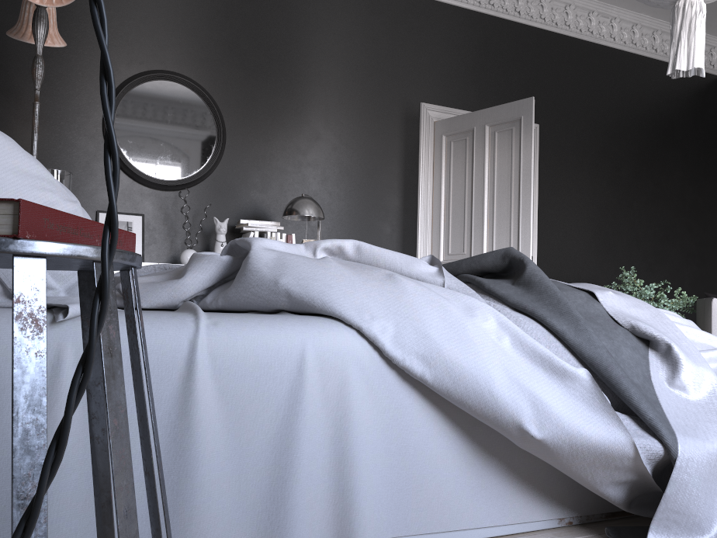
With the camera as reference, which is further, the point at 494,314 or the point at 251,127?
the point at 251,127

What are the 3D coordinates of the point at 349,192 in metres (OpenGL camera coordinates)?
(-0.08, 0.67, -5.99)

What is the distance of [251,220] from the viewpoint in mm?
5257

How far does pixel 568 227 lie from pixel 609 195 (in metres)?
0.69

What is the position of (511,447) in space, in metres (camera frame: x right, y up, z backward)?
(0.42, -0.49, -1.86)

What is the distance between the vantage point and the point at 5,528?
131 centimetres

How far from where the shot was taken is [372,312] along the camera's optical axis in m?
1.72

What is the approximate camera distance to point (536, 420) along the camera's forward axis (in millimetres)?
1672

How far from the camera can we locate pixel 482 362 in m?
1.70

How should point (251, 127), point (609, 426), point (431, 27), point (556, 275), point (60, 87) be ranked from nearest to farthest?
point (609, 426), point (60, 87), point (251, 127), point (431, 27), point (556, 275)

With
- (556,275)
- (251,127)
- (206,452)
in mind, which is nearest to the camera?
(206,452)

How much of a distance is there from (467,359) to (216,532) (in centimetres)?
71

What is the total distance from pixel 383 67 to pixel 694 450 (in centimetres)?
508

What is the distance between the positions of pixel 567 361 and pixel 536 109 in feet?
18.5

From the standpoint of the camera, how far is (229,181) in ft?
18.1

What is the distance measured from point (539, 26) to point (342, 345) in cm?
626

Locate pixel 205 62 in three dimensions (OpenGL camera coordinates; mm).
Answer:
(-1213, 1632, -5466)

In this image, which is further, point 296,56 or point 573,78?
point 573,78

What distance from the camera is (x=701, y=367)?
1875 millimetres

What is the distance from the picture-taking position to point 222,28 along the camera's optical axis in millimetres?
5543

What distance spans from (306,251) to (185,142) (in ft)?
11.7

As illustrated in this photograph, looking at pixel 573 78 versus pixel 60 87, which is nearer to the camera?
pixel 60 87

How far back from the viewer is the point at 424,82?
6.39 metres
